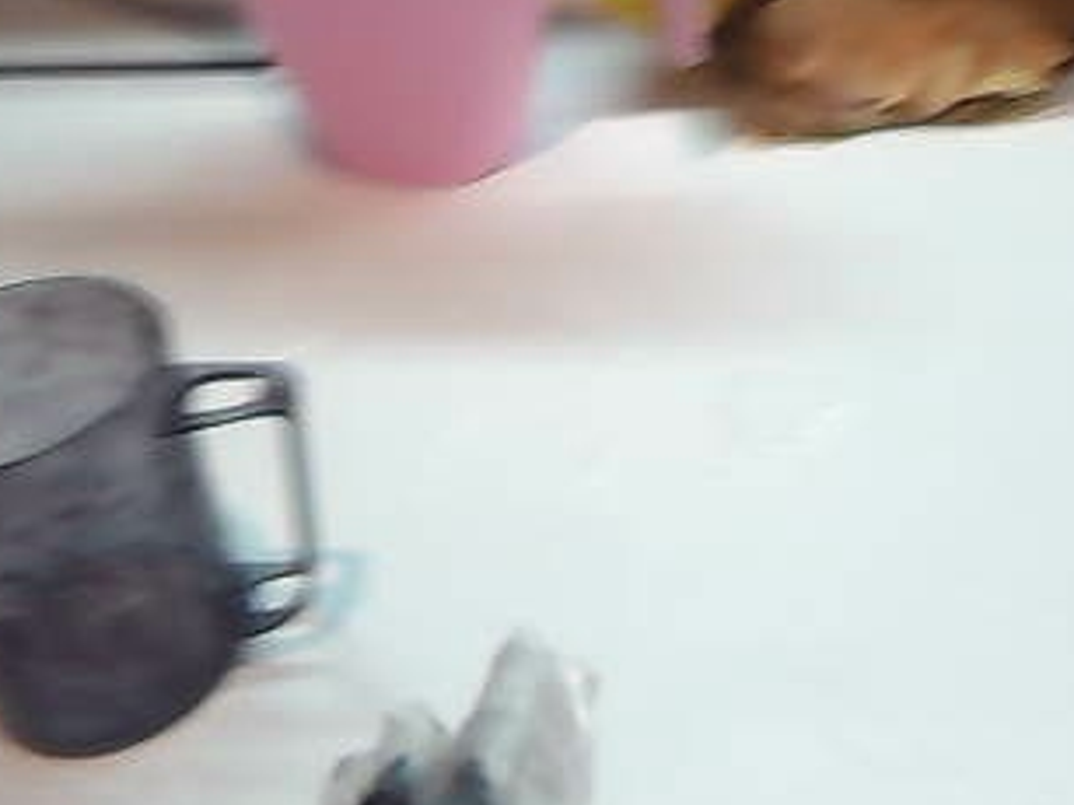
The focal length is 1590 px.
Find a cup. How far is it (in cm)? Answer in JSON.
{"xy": [22, 425], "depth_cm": 37.6}
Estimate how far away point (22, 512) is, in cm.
36.0
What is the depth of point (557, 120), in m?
0.658
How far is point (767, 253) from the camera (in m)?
0.559
